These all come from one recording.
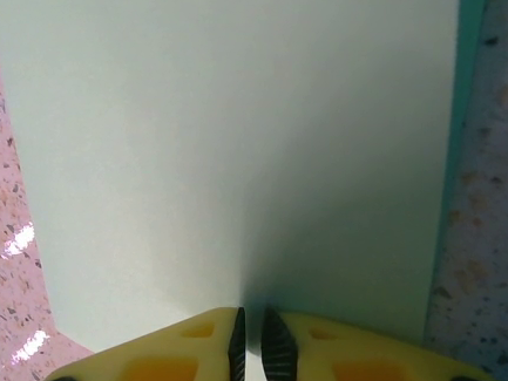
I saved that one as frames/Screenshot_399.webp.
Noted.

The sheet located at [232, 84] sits 7 cm from the camera.
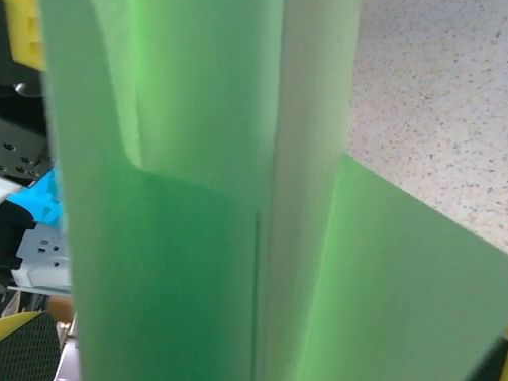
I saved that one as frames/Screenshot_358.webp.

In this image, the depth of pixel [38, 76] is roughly 11 cm.
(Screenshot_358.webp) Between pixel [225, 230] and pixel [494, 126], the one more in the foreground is pixel [225, 230].
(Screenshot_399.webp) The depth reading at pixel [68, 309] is 13 cm.
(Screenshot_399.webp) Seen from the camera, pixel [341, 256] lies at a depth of 8 cm.
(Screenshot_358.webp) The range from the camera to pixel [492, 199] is 28 cm.
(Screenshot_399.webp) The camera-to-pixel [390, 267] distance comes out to 7 cm.
